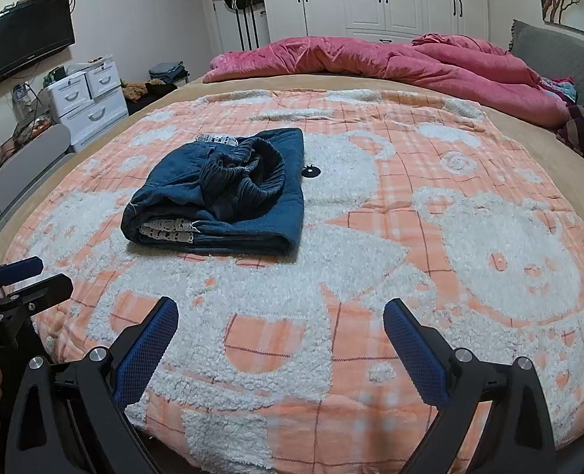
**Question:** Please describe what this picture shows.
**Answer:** The picture shows a bunched-up dark blue garment lying on a bed with an orange and white patterned cover, with black gripper parts visible in the foreground and a pink cover along the far side of the bed.

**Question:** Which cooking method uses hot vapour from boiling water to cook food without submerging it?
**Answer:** Steaming

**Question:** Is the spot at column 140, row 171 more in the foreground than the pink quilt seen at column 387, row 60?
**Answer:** Yes.

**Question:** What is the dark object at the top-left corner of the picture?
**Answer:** It is a flat-screen television mounted on the wall.

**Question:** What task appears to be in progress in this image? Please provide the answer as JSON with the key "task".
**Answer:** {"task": "handling or folding a garment on a bed"}

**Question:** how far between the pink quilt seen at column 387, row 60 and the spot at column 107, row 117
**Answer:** ~161.6 centimeters.

